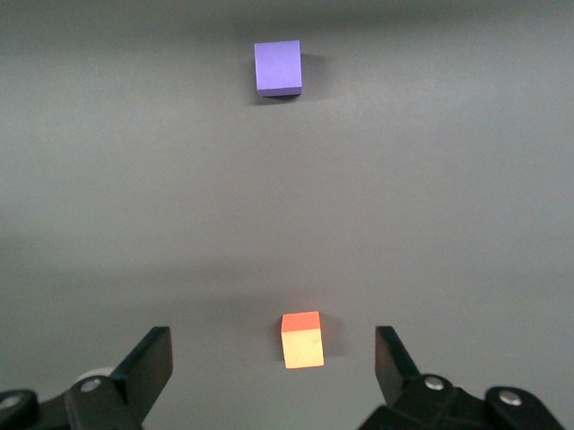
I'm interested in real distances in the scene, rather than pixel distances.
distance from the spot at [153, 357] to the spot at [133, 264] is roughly 0.49 m
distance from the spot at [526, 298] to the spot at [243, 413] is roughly 0.53 m
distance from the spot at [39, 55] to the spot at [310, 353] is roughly 0.62 m
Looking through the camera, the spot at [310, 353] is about 0.53 m away.
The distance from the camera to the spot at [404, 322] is 0.58 m.
